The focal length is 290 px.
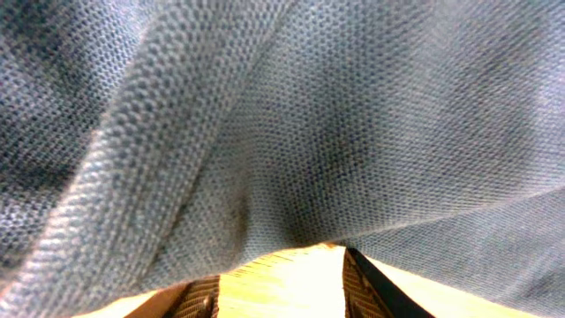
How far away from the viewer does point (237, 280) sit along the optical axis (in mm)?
105

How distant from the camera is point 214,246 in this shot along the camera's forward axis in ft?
0.231

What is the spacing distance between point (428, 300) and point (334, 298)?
42 mm

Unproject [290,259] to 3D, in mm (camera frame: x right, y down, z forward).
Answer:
(3, 36, 103)

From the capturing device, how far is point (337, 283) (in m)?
0.112

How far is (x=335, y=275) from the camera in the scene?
0.358 feet

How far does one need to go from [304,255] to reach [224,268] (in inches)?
1.38

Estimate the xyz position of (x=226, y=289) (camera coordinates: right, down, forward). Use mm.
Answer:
(-21, 48, 106)

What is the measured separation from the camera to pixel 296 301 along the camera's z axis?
113mm

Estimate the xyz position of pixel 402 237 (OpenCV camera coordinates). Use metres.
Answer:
(0.042, 0.027, 0.100)

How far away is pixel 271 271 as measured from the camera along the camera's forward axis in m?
0.105

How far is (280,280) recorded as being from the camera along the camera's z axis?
107 millimetres

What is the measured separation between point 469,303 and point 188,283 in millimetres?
124

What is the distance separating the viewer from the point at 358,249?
0.099 m

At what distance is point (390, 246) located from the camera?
100mm
